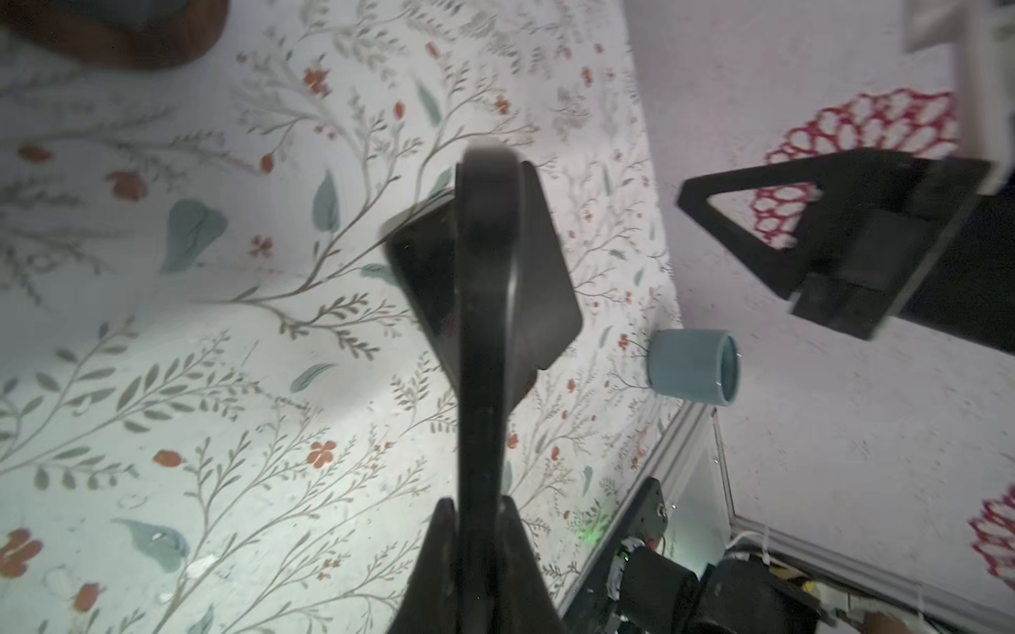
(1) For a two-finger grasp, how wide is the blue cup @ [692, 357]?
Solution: 9.9 cm
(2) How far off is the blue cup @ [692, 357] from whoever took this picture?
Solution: 37.6 cm
